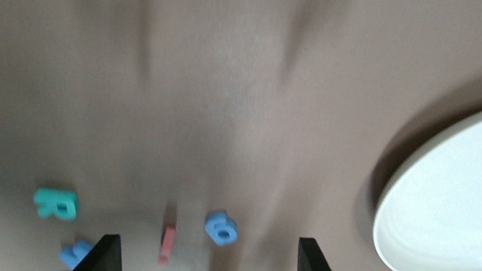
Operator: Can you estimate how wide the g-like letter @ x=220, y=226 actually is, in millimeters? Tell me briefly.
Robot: The g-like letter @ x=220, y=226 is roughly 26 millimeters across.
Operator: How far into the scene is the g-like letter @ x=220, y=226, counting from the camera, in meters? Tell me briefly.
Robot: Along the camera's viewing axis, the g-like letter @ x=220, y=226 is 0.286 meters out.
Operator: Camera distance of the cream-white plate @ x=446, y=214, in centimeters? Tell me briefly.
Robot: The cream-white plate @ x=446, y=214 appears at a camera distance of 27.0 centimeters.
